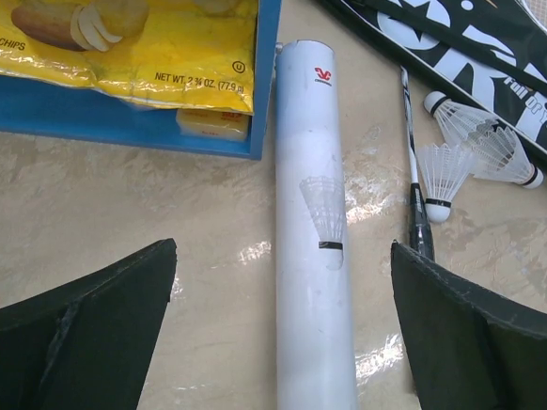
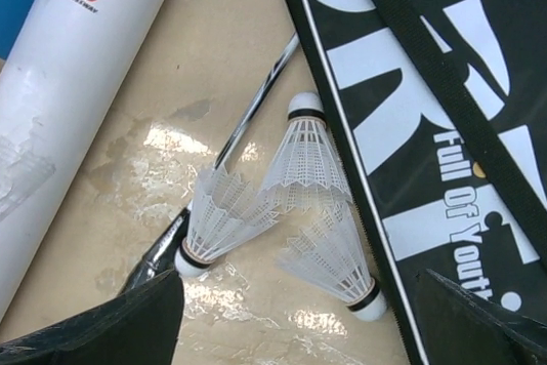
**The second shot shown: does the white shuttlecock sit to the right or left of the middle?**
Left.

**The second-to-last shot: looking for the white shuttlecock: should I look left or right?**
Right.

